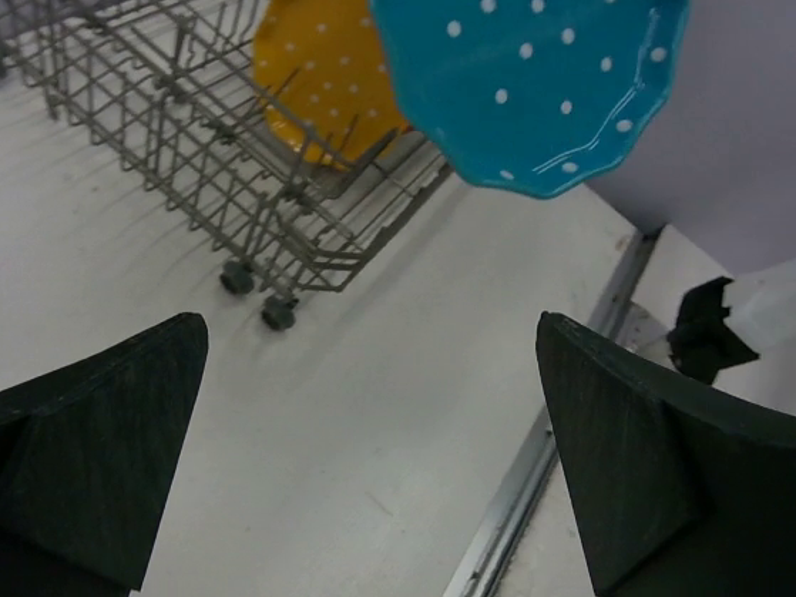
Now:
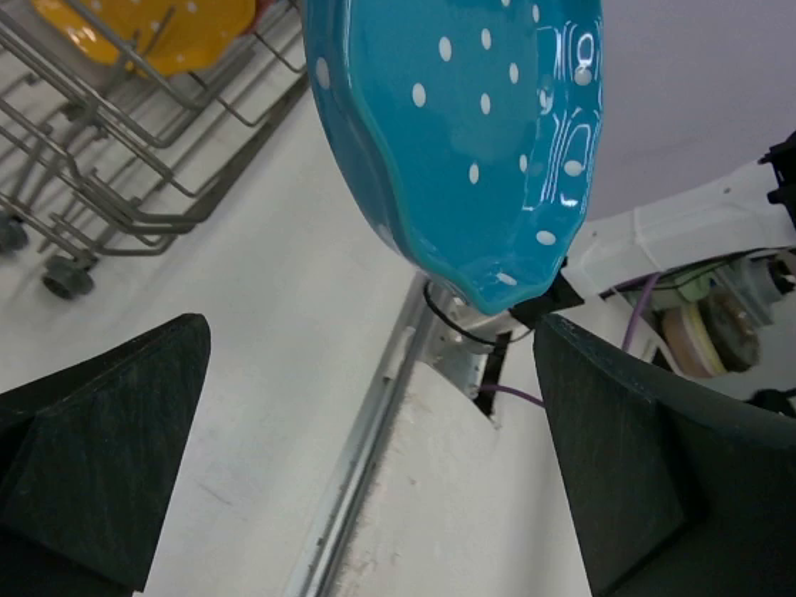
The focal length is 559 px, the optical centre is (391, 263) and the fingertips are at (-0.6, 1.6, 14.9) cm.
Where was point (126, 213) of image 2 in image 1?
[310, 251]
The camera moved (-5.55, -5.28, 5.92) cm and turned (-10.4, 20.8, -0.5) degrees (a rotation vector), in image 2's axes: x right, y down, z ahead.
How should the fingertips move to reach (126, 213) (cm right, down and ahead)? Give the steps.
In image 1: (310, 251)
Lens distortion: small
With the camera's turn undone = (310, 251) rotated by (10.4, -20.8, 0.5) degrees = (76, 136)
Parallax in y = 136 - 213 = -77 px
Pixels from centre = 136 - 263 = -127 px
Depth = (focal length * move down - pixels from centre * move ahead) / parallax = (559 * (-5.28) - (-127) * 5.92) / (-77) = (-2951.52 - (-751.84)) / (-77) = -2199.68 / (-77) = 28.6 cm
Right of the camera = (x - centre x) * depth / focal length = (126 - 391) * 28.6 / 559 = -13.6 cm
Down from the camera = (y - centre y) * depth / focal length = (213 - 263) * 28.6 / 559 = -2.6 cm
Offset = (right, down, depth) - fingertips = (-13.6, -2.6, 28.6) - (-0.6, 1.6, 14.9) = (-13.0, -4.2, 13.7) cm
Would closing now pinch that exact spot? no
